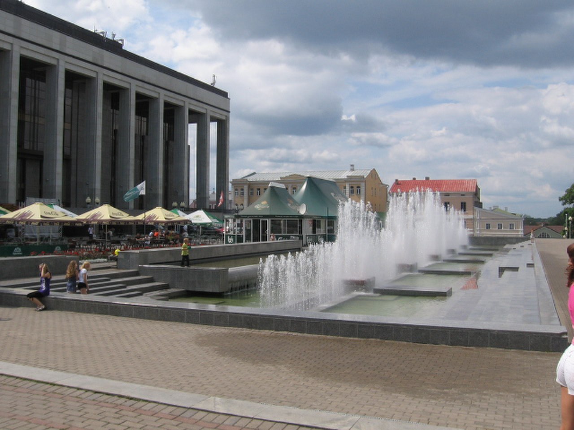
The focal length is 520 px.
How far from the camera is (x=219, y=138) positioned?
216ft

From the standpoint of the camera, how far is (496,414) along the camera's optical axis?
203 inches

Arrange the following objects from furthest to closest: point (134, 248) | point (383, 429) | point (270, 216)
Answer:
point (270, 216), point (134, 248), point (383, 429)

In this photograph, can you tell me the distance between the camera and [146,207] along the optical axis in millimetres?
53969

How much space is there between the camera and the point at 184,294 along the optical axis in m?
16.6

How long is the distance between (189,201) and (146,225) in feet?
41.3

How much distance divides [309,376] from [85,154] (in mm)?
44189

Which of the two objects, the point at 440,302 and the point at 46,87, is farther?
the point at 46,87

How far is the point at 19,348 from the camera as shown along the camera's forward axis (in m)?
7.95

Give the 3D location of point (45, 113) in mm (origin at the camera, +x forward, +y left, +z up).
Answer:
(42781, 19907, 8336)

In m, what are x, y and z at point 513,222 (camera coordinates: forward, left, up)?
(77.75, -33.96, -1.18)

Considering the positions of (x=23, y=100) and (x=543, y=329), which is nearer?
(x=543, y=329)

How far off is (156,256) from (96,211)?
8554 mm

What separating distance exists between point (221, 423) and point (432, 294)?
10.5m

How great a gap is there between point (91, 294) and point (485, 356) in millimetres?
9351

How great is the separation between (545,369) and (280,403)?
12.1ft

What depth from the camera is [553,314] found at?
9.75 metres

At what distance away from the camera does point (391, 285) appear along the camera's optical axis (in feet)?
53.8

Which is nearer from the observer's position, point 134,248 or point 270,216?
point 134,248

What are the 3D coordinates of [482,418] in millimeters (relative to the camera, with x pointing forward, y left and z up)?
(5023, -1895, -1973)

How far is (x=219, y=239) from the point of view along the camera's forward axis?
4281 centimetres

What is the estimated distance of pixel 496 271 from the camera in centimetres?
2062

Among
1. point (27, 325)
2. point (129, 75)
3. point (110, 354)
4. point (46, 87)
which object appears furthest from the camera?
point (129, 75)
